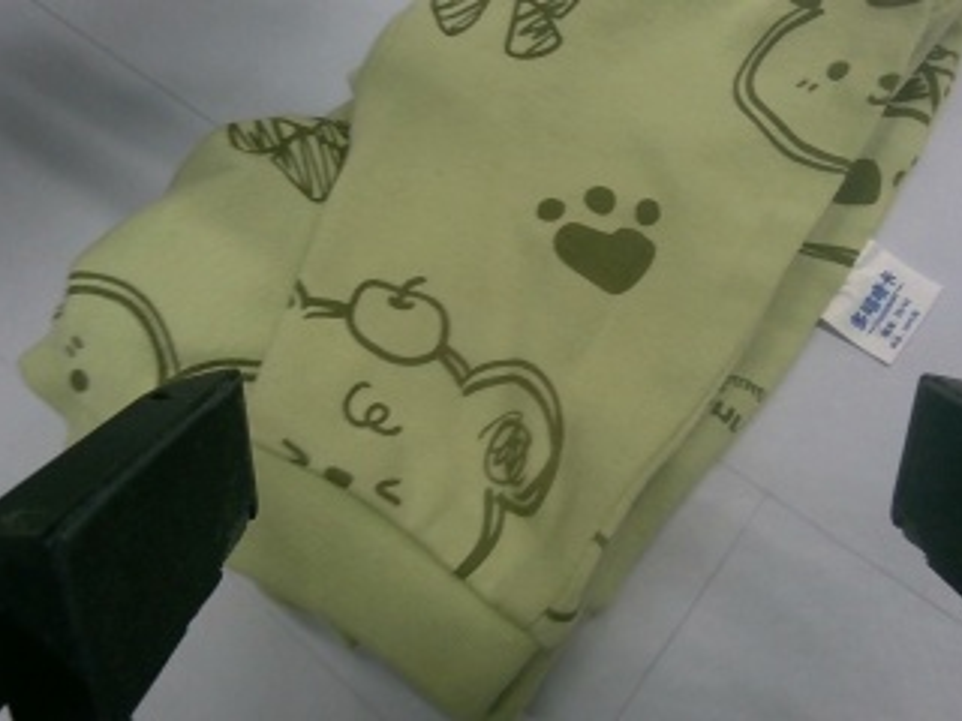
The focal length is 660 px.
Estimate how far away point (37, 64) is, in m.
0.217
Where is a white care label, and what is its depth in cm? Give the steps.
Position in the image: (882, 316)
Opposite edges: (846, 283), (915, 326)
Size in pixels = √((915 − 846)² + (326 − 283)²) = 81 px
True size ≈ 1.9 cm
Distance from the camera = focal length × true size / size in pixels = 660 × 1.9 / 81 = 15.5 cm
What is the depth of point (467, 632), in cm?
12.1
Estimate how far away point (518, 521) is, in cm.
13.3
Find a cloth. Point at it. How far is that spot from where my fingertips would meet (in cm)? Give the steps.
Where the fingertips would meet: pixel (561, 397), depth ≈ 11.2 cm
Cloth: pixel (476, 301), depth ≈ 14.6 cm
Forward = object depth − fingertip depth = 14.6 − 11.2 = 3.4 cm
Right of the fingertips ≈ -1.6 cm
Down from the fingertips ≈ -1.9 cm
Distance = √(forward² + right² + down²) = √(3.4² + (-1.6)² + (-1.9)²) = 4.2 cm
